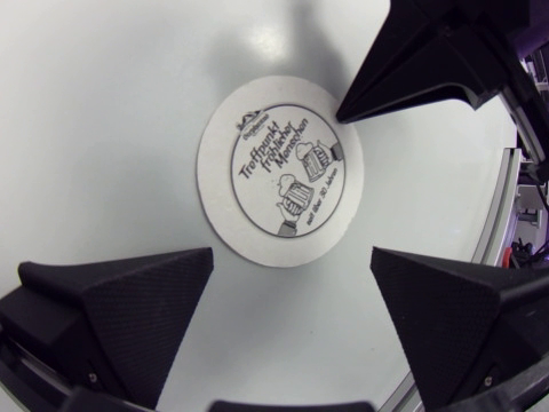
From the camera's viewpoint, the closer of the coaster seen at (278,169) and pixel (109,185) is pixel (109,185).
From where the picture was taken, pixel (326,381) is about 168 millimeters away.
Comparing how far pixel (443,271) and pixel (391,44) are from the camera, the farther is pixel (391,44).
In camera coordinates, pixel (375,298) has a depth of 179 millimeters.
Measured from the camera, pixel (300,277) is 144 millimeters away.
